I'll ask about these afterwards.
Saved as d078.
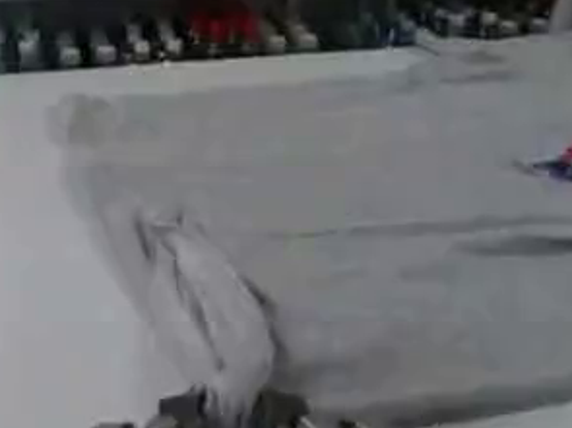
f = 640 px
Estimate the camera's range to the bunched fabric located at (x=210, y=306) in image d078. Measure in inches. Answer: The bunched fabric located at (x=210, y=306) in image d078 sits about 10.2 inches away.
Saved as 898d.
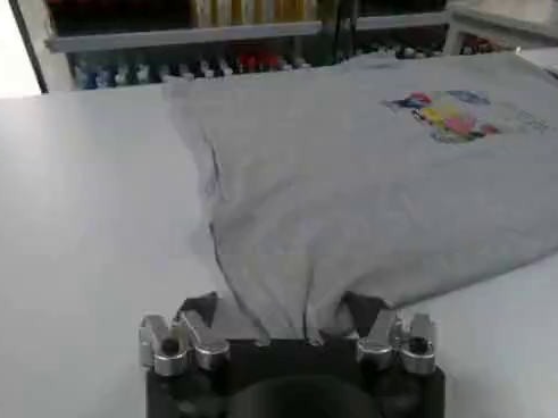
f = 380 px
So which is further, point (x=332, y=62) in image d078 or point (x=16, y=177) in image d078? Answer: Point (x=332, y=62) in image d078, it's more distant.
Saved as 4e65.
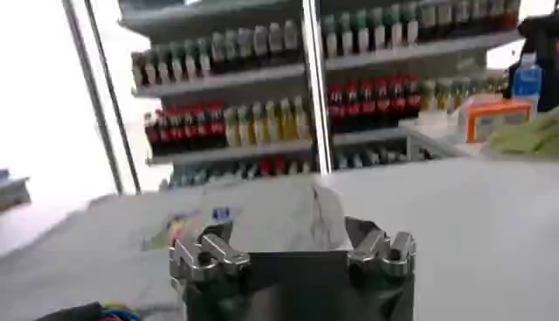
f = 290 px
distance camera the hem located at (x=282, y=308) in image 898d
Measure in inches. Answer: I'd say 8.8 inches.
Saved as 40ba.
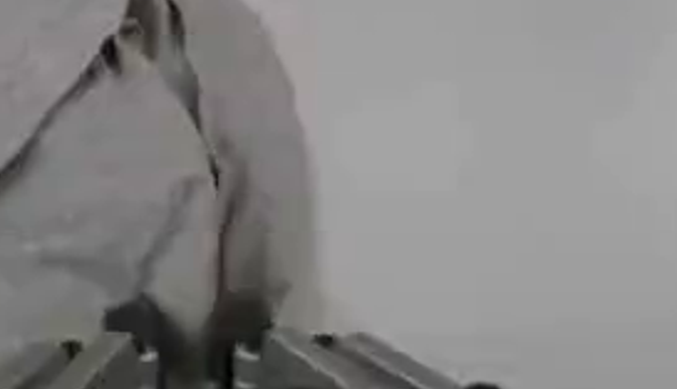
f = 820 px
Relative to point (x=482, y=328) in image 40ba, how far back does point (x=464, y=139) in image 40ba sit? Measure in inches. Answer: 2.9 inches farther.
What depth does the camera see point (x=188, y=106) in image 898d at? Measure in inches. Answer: Around 19.2 inches.
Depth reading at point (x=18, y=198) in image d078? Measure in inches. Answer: Depth: 13.8 inches.
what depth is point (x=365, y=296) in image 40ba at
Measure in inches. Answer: I'd say 9.8 inches.
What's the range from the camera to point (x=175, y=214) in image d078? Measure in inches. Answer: 13.4 inches or so.
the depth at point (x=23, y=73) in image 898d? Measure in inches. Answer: 64.9 inches from the camera.
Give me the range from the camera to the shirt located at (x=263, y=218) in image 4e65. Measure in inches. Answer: Looks like 17.2 inches.
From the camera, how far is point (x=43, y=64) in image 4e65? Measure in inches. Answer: Roughly 83.8 inches from the viewpoint.
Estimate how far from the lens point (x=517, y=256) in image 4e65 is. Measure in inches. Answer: Looks like 12.1 inches.
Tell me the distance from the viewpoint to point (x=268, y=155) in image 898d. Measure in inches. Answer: Looks like 15.0 inches.
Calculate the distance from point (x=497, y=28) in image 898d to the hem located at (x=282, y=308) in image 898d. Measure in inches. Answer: I'd say 48.5 inches.
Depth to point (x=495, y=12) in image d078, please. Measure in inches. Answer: 62.3 inches, roughly.
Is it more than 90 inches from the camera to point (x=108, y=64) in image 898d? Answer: No.
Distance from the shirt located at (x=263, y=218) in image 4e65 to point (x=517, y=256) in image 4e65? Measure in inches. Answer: About 12.2 inches, straight-line.
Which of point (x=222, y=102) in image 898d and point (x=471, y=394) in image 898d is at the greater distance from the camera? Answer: Looks like point (x=222, y=102) in image 898d.
